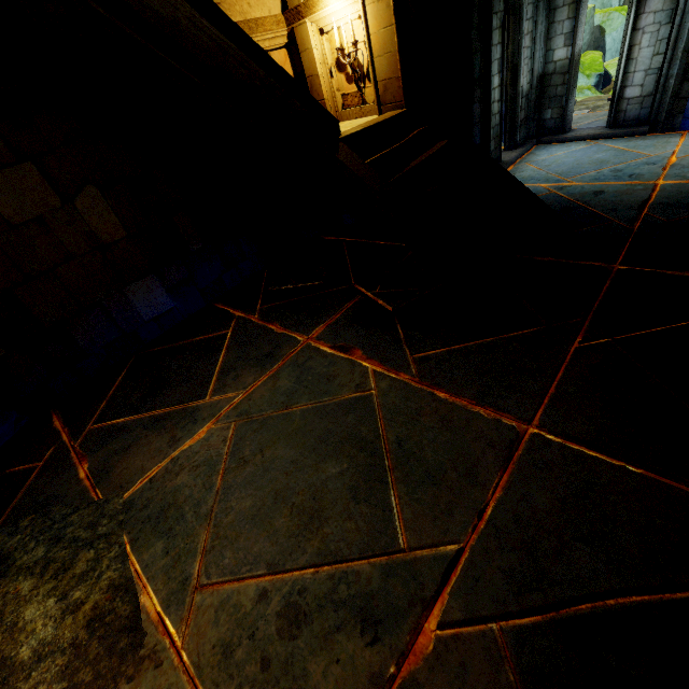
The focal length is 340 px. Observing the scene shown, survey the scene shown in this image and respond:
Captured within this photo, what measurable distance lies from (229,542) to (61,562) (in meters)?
1.45

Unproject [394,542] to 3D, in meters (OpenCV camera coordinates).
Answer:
(0.35, 1.38, 2.41)

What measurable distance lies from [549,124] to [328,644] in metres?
10.7

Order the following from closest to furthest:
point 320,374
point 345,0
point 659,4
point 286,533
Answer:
point 286,533, point 320,374, point 345,0, point 659,4

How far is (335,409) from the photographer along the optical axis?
3.50 meters

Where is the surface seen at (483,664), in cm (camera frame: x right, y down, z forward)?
(75, 171, 184)

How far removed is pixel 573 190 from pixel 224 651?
7.70 meters

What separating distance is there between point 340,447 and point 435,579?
1.26m

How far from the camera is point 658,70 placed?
21.9 ft

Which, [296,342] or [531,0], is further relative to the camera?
[531,0]

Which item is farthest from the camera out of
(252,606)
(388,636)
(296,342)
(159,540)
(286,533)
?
(296,342)

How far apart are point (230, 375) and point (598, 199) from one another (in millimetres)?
6265

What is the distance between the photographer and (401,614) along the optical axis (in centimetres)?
210

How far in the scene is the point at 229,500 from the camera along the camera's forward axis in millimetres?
2996

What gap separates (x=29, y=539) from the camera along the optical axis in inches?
123

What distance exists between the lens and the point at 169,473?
3396 mm

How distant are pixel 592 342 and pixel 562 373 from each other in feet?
1.73

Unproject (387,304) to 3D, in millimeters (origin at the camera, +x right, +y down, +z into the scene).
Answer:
(554, -526, 4488)

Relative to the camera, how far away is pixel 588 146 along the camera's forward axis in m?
7.51

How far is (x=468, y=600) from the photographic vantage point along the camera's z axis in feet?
6.78

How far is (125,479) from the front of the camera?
11.4 feet

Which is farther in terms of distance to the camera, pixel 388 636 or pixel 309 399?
pixel 309 399

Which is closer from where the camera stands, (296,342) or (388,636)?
(388,636)
